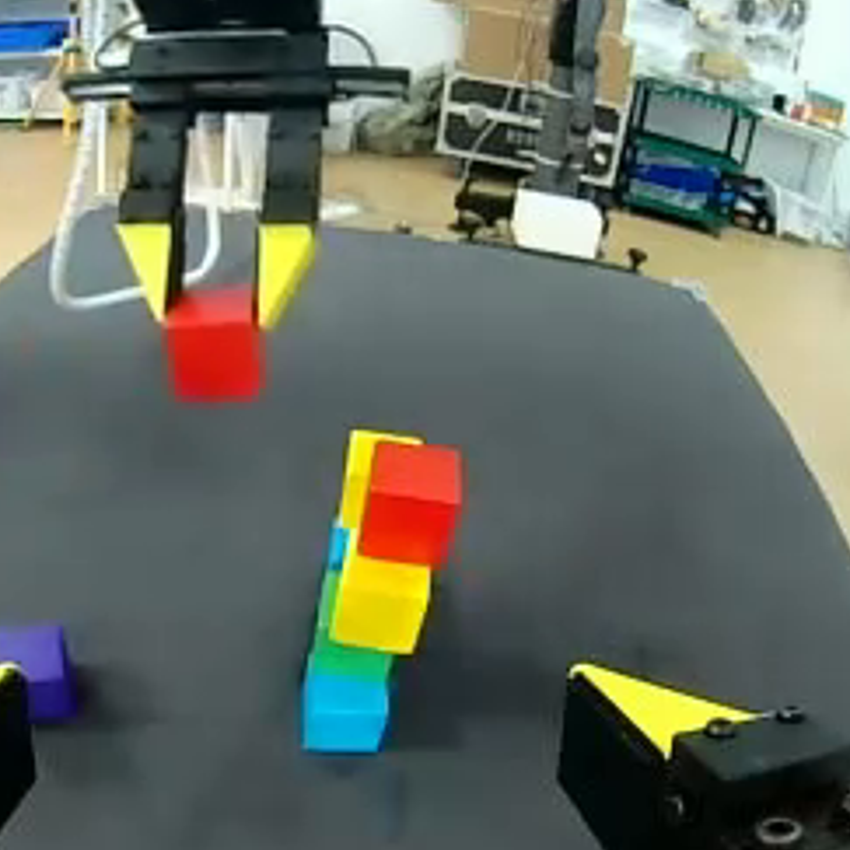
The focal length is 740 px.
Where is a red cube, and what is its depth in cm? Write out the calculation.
Pixel: (414, 498)
Edge pixels: (402, 560), (423, 447)
Size in pixels = √((423 − 402)² + (560 − 447)²) = 115 px
Physical size ≈ 3.9 cm
Distance = focal length × physical size / size in pixels = 740 × 3.9 / 115 = 25.1 cm
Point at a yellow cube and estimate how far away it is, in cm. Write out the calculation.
Pixel: (383, 603)
Edge pixels: (340, 586), (424, 609)
Size in pixels = √((424 − 340)² + (609 − 586)²) = 87 px
Physical size ≈ 3.0 cm
Distance = focal length × physical size / size in pixels = 740 × 3.0 / 87 = 25.5 cm
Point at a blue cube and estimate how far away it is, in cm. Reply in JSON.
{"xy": [344, 708], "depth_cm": 26.7}
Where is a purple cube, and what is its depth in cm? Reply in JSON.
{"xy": [15, 645], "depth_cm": 27.1}
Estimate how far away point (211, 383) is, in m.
0.26
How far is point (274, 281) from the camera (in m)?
0.25
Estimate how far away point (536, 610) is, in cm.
35.4
